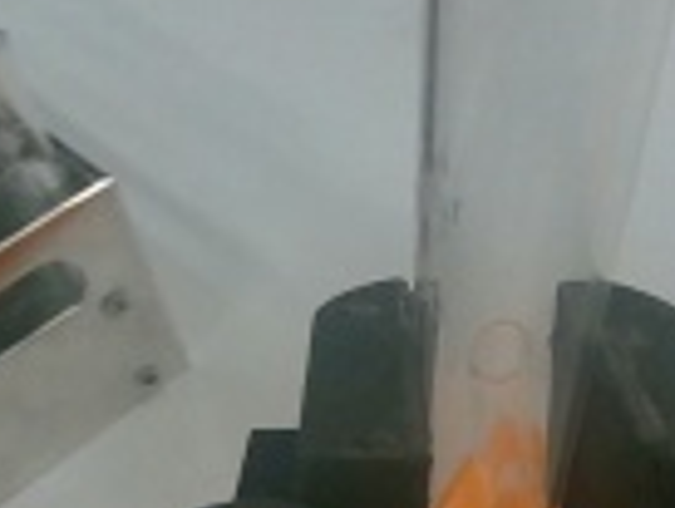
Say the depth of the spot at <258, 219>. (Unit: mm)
381mm

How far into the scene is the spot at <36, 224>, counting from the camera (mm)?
280mm

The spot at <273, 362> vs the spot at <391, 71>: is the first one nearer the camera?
Yes

